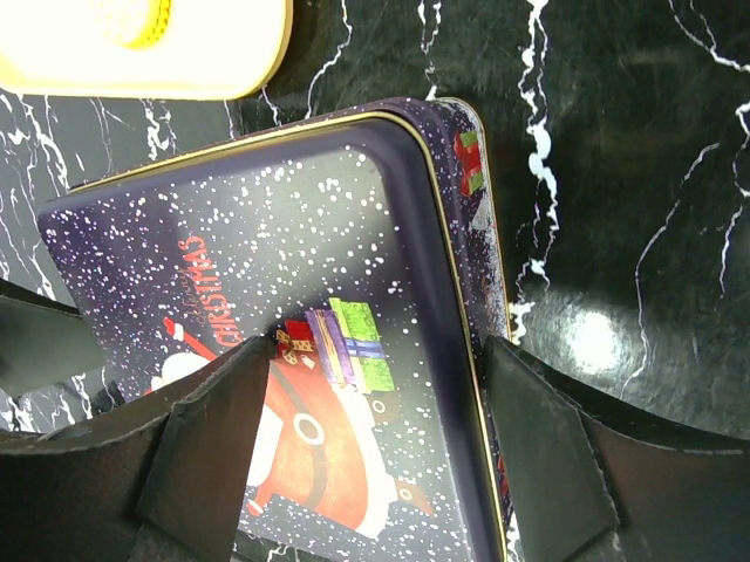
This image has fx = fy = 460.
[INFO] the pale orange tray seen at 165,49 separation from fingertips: 17.1 cm
